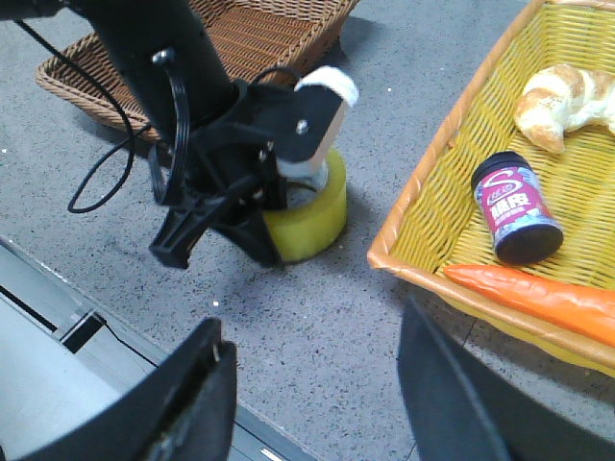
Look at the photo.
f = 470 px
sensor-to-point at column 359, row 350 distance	13 inches
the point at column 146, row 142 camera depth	20 inches
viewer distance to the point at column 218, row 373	4 inches
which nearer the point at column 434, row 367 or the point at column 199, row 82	the point at column 434, row 367
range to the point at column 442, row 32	24 inches
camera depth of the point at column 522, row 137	18 inches
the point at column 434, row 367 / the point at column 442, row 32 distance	24 inches
